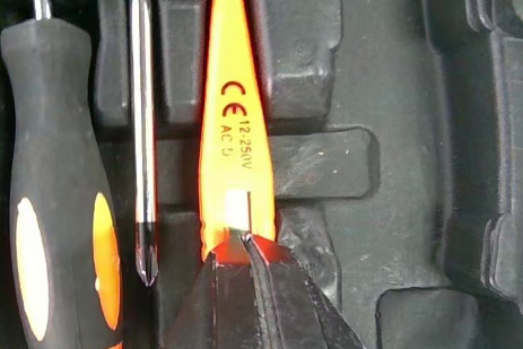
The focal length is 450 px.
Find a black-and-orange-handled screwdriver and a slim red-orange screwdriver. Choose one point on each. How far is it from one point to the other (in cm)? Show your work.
Black-and-orange-handled screwdriver: pixel (63, 262), depth ≈ 9.5 cm
Slim red-orange screwdriver: pixel (234, 125), depth ≈ 10.2 cm
Offset across the image ≈ 4.8 cm
Depth offset = 10.2 - 9.5 = 0.7 cm
Distance = sqrt(offset across the image^2 + depth offset^2) = sqrt(4.8^2 + 0.7^2) = 4.9 cm
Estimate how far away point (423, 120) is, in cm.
11.9
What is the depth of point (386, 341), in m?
0.120
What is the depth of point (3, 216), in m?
0.101
